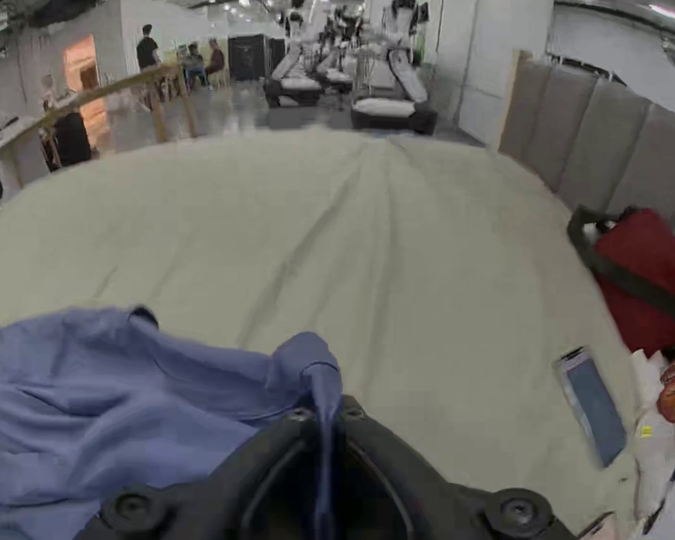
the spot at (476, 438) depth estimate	187 millimetres
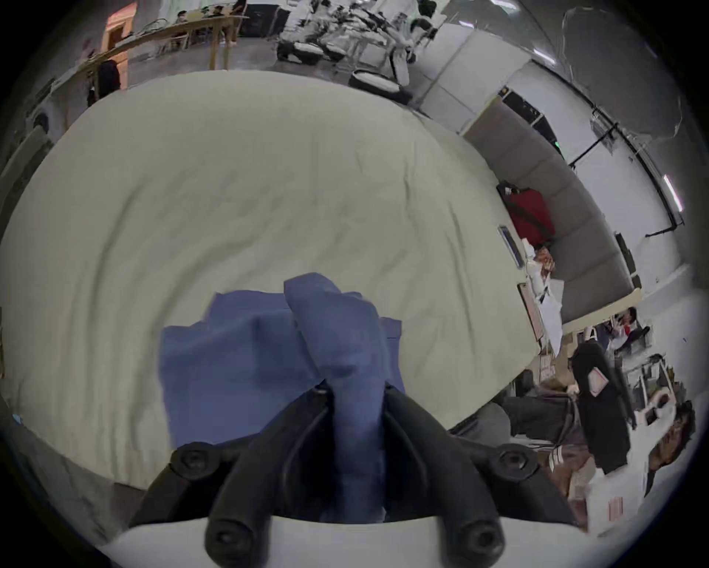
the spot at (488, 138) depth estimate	774 millimetres
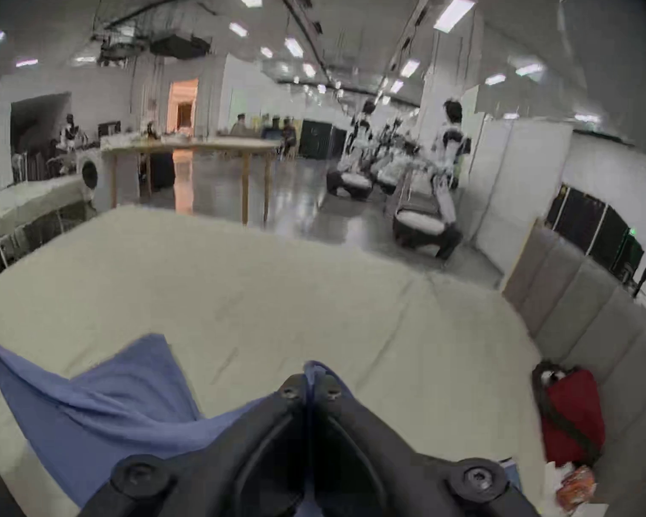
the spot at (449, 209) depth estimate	2166 millimetres
